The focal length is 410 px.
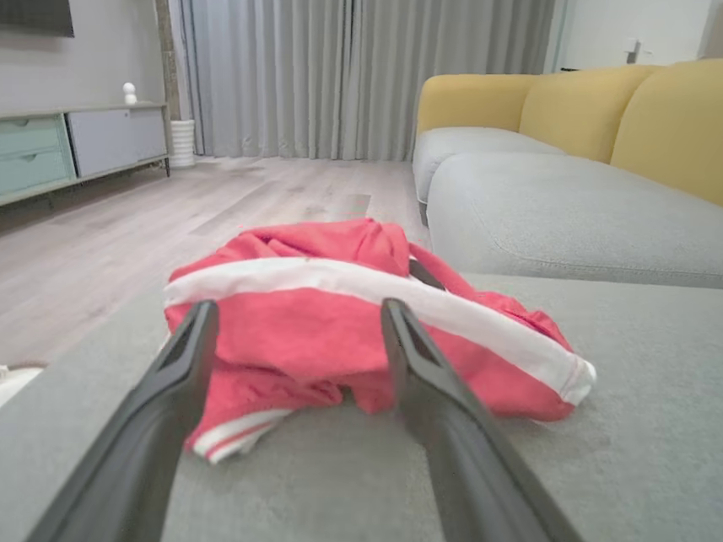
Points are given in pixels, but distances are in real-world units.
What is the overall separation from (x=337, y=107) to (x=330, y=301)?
3.666 m

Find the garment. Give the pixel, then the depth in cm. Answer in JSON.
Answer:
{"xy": [348, 330], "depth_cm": 20.4}

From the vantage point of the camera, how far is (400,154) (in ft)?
12.123

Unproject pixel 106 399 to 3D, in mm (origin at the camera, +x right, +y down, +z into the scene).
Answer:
(-176, 90, 261)

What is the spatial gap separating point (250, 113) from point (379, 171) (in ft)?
4.521

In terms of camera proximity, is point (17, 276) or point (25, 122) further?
point (25, 122)

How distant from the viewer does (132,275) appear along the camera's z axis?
128.2 cm

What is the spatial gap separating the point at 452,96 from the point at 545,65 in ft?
3.789

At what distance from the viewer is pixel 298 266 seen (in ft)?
0.722

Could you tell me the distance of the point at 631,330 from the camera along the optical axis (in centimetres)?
36.5

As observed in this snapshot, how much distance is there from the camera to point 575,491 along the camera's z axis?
0.220 metres

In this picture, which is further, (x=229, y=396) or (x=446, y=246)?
(x=446, y=246)

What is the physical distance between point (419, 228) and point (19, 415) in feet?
5.627

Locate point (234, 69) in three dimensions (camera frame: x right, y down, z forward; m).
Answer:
(-1.103, -1.762, 3.494)

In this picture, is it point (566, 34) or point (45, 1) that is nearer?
point (45, 1)

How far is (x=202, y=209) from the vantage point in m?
2.050

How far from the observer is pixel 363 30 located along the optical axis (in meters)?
3.364

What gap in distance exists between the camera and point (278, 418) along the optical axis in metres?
0.238
